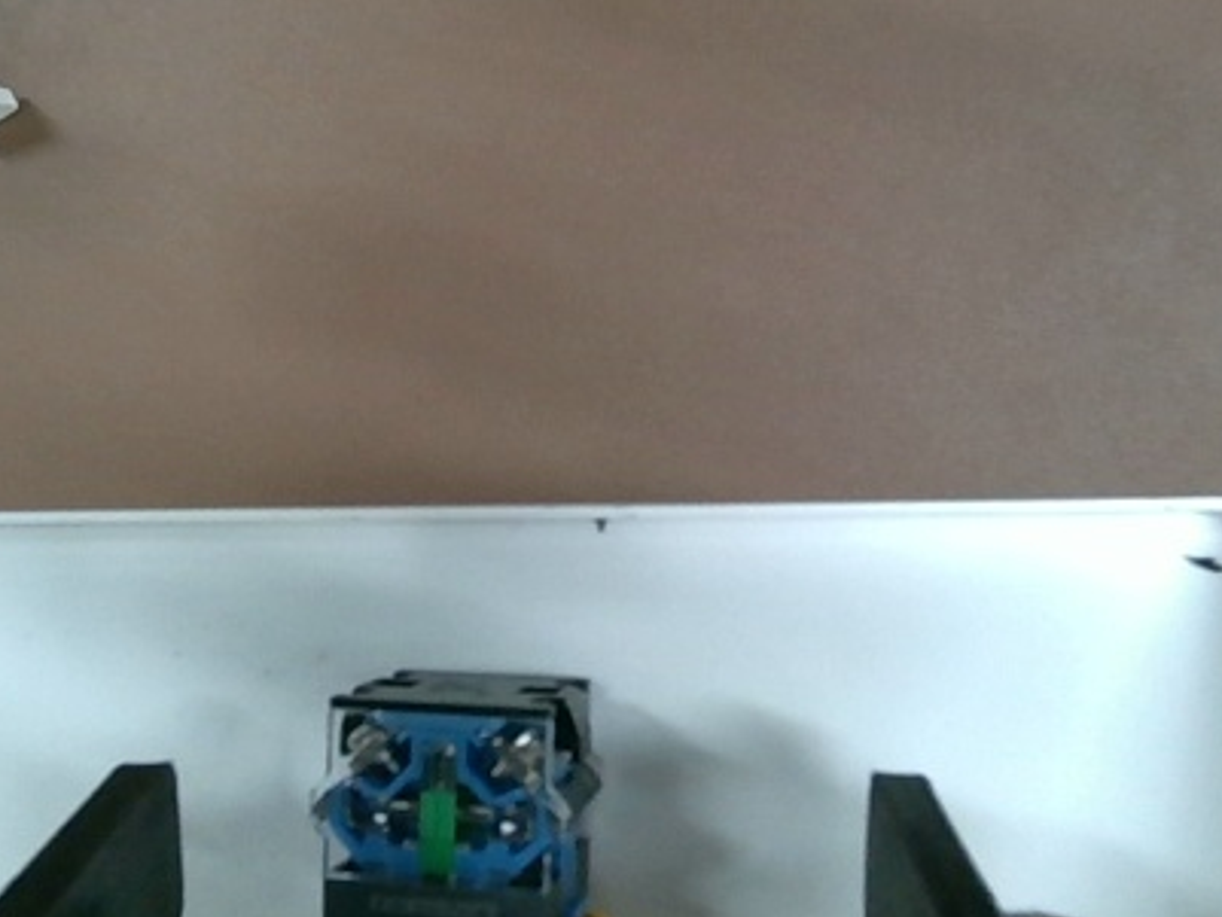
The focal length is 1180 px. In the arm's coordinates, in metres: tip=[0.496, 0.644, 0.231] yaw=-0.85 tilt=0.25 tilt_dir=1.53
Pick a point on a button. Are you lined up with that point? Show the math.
Button: pixel (452, 848)
Spot straight below the gripper: (543, 783)
Error right in the picture: about -0.013 m
Error up in the picture: about -0.009 m
Picture right, in the arm's axes = (cos(yaw), sin(yaw)) = (cos(-0.85), sin(-0.85)) = (0.660, -0.751)
Picture up, in the arm's axes = (-sin(yaw), cos(yaw)) = (0.751, 0.660)
Move = error right * picture right + error up * picture up = -0.013 * (0.660, -0.751) + (-0.009) * (0.751, 0.660) = (-0.015, 0.004) m
Goal = tip + move = (0.496, 0.644) + (-0.015, 0.004) = (0.481, 0.648) m
Length of the move = sqrt((-0.015)^2 + 0.004^2) = 0.016 m
Lined up (within 0.02 m)? 0.016 < 0.02, so yes
